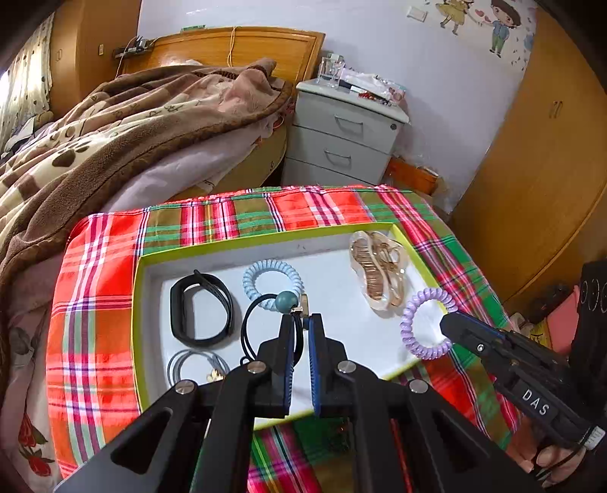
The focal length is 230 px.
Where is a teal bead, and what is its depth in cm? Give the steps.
Position in the image: (287, 300)
Endpoints: (276, 309), (294, 293)
Span in pixels = sqrt((294 - 276)^2 + (309 - 293)^2) = 24 px
Real span ≈ 1.4 cm
Distance from the camera = focal length * real span / span in pixels = 230 * 1.4 / 24 = 13.4 cm
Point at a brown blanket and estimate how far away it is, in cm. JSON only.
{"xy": [136, 118], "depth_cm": 52.4}
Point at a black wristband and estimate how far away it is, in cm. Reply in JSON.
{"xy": [207, 281], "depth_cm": 18.7}
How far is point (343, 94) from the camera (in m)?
0.640
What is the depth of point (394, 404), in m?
0.063
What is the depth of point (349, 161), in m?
0.805
